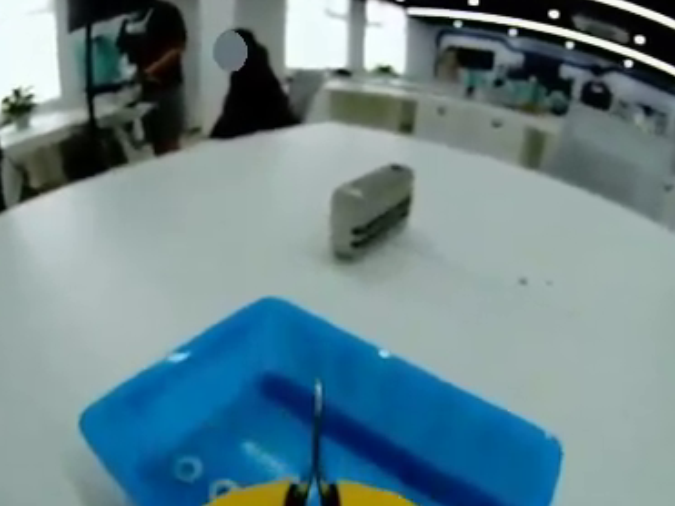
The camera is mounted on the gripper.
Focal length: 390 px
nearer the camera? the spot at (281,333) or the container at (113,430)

the container at (113,430)

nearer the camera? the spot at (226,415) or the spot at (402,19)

the spot at (226,415)

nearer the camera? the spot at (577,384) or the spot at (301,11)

the spot at (577,384)

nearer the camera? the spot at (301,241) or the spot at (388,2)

the spot at (301,241)

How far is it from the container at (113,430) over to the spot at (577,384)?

11.4 inches

